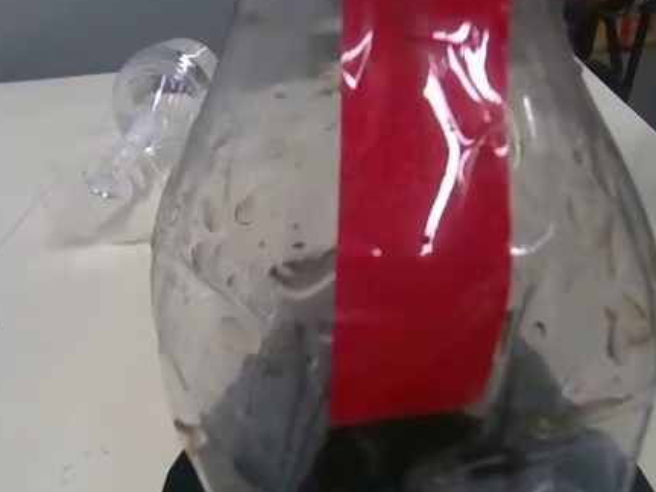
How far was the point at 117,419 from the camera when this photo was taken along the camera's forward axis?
0.23 m

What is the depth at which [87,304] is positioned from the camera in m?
0.29

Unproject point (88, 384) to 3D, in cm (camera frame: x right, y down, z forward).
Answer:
(-10.1, 5.9, 24.7)

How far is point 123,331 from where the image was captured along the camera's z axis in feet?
0.90

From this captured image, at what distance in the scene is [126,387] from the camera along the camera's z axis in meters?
0.24

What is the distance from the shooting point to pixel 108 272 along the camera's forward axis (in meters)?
0.32

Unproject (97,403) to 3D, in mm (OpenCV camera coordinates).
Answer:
(-93, 64, 237)

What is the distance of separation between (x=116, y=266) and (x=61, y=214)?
0.07m

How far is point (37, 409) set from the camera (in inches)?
9.28

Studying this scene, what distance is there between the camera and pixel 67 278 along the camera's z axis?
31.4 cm

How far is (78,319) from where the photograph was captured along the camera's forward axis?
0.935 ft

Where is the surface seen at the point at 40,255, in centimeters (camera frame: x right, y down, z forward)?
(-16.2, 0.6, 33.4)

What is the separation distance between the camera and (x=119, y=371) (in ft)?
0.83
